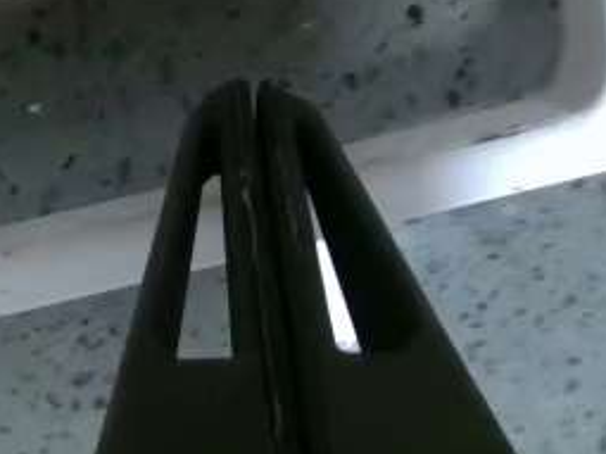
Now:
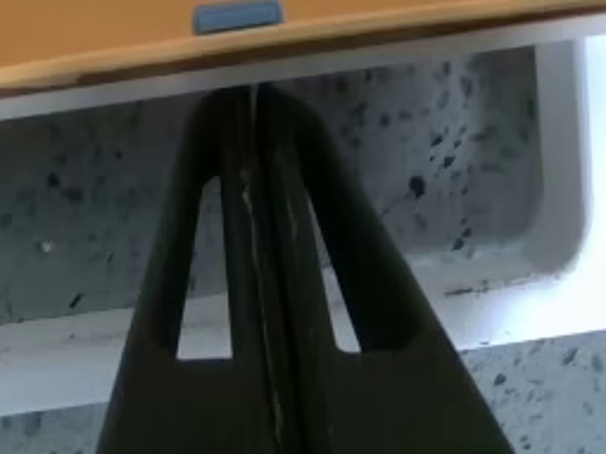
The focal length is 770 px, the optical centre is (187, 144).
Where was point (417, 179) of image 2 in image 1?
[414, 7]
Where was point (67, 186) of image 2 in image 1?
[49, 42]
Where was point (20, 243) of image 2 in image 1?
[5, 106]
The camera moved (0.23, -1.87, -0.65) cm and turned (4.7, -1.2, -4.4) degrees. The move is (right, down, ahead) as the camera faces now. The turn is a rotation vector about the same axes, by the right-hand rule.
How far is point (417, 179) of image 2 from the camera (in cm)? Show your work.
Same point in image 1: (414, 7)
Lens distortion: small
Corrected for the turn = (414, 7) rotated by (-4.7, 1.2, 4.4) degrees = (437, 89)
Parallax in y = 89 − 179 = -90 px
Pixels from centre = 89 − 144 = -55 px
Depth = (focal length × move down − pixels from centre × move ahead) ÷ parallax = (770 × (-1.87) − (-55) × (-0.65)) ÷ (-90) = (-1439.9 − 35.75) ÷ (-90) = -1475.65 ÷ (-90) = 16.4 cm
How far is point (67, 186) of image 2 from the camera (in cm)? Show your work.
Same point in image 1: (49, 42)
Lens distortion: small
Corrected for the turn = (49, 42) rotated by (-4.7, 1.2, 4.4) degrees = (72, 96)
Parallax in y = 96 − 186 = -90 px
Pixels from centre = 96 − 144 = -48 px
Depth = (focal length × move down − pixels from centre × move ahead) ÷ parallax = (770 × (-1.87) − (-48) × (-0.65)) ÷ (-90) = (-1439.9 − 31.2) ÷ (-90) = -1471.1 ÷ (-90) = 16.3 cm
